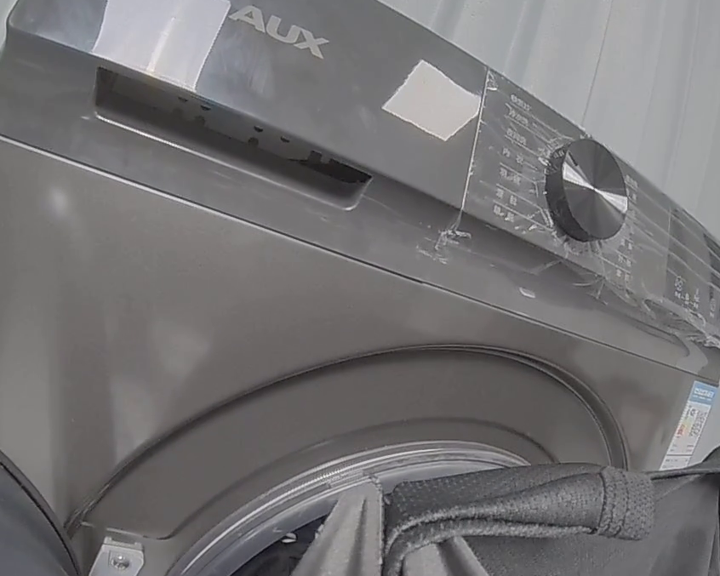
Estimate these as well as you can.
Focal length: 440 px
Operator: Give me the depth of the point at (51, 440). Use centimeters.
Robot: ~17.8 cm.
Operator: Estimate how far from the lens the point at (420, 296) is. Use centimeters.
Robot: ~22.0 cm.
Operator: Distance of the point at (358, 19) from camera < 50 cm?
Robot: Yes.
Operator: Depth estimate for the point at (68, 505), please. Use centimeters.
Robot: ~18.5 cm.
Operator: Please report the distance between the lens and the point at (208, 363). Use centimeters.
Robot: ~19.5 cm.
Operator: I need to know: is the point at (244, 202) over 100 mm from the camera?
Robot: Yes.
